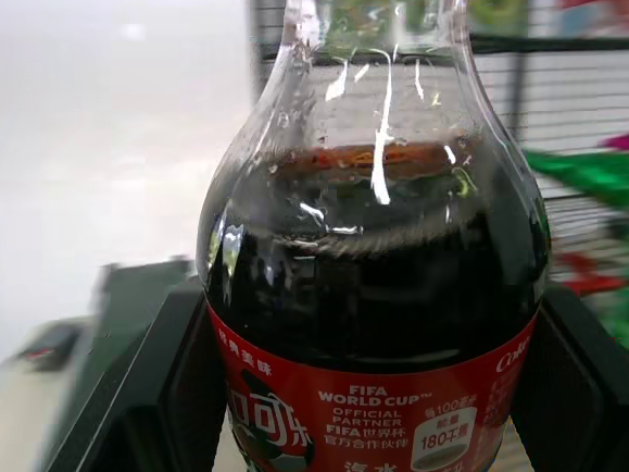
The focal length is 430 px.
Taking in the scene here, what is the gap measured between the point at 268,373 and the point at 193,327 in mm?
16

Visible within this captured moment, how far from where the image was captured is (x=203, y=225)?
0.233 ft

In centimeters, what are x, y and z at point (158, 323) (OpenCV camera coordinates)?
(-2.6, 1.5, 7.2)

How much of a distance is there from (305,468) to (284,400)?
0.014m

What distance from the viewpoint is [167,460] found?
0.063 metres

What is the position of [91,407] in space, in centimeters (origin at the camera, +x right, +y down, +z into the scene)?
(-3.2, 2.4, 6.1)

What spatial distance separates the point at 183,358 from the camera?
6.5 cm

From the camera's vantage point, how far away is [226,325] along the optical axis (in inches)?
2.56

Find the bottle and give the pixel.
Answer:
(374, 288)

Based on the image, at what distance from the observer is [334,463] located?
65 mm

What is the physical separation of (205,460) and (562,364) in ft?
0.196

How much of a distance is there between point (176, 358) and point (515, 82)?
71.7 cm

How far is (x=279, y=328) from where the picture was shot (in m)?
0.059

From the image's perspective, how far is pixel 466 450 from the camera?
0.067 m

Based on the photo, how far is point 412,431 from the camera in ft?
0.203
